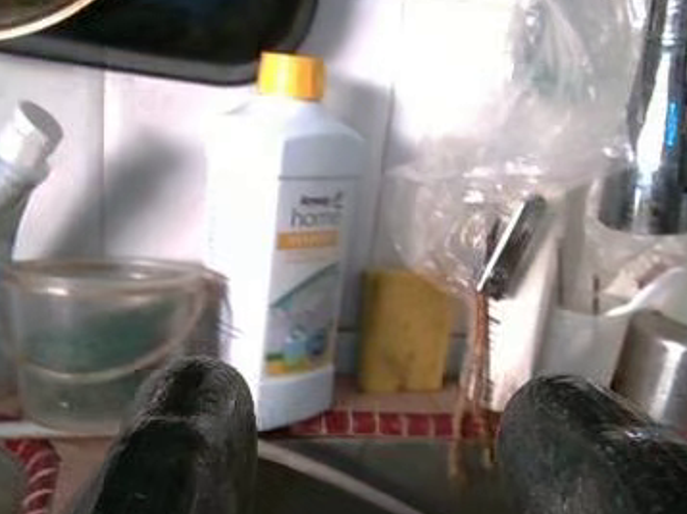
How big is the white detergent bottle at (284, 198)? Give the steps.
Actual size: about 22.8 cm
Opposite edges: (276, 426), (290, 55)
Size in pixels = sqrt((290 - 276)^2 + (426 - 55)^2) = 371 px
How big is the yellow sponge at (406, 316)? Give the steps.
Actual size: about 9.0 cm
Opposite edges: (402, 390), (409, 272)
Size in pixels = sqrt((409 - 402)^2 + (390 - 272)^2) = 118 px
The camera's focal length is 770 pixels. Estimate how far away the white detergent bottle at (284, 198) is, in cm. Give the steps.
Distance = focal length * actual size / size in pixels = 770 * 22.8 / 371 = 47.3 cm
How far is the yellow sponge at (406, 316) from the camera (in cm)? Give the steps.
Distance = focal length * actual size / size in pixels = 770 * 9.0 / 118 = 58.7 cm
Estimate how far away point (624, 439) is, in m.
0.08
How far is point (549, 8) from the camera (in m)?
0.44
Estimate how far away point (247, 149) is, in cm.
44.7
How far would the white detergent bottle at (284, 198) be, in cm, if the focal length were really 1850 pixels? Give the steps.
Distance = focal length * actual size / size in pixels = 1850 * 22.8 / 371 = 113.7 cm
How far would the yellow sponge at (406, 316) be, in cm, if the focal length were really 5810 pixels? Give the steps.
Distance = focal length * actual size / size in pixels = 5810 * 9.0 / 118 = 443.1 cm
